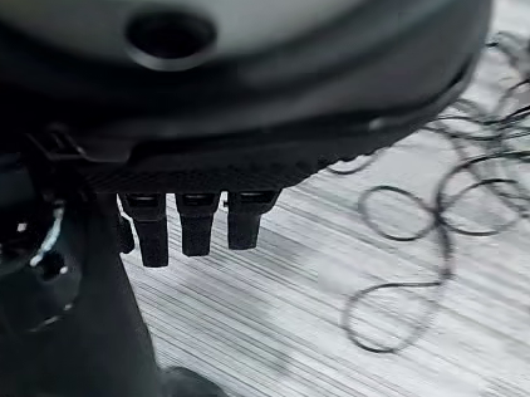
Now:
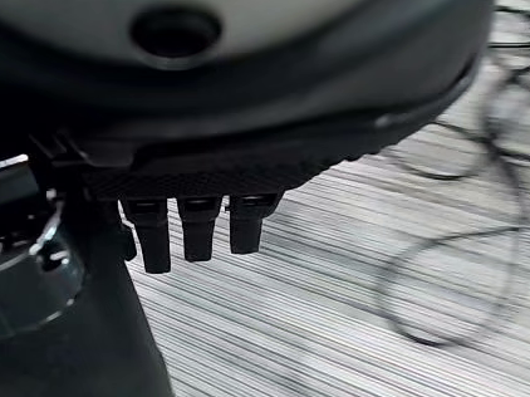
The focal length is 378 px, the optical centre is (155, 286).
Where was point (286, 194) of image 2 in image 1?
[293, 233]
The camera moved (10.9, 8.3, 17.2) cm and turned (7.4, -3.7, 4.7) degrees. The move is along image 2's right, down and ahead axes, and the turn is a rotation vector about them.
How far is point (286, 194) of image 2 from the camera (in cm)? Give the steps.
Match in image 1: (293, 233)
Lens distortion: small
Corrected for the turn = (293, 233) rotated by (-7.4, 3.7, -4.7) degrees = (317, 269)
Parallax in y = 269 - 194 = 75 px
Pixels from centre = 269 - 286 = -17 px
Depth = (focal length * move down - pixels from centre * move ahead) / parallax = (378 * 8.3 - (-17) * 17.2) / 75 = (3137.4 - (-292.4)) / 75 = 3429.8 / 75 = 45.7 cm
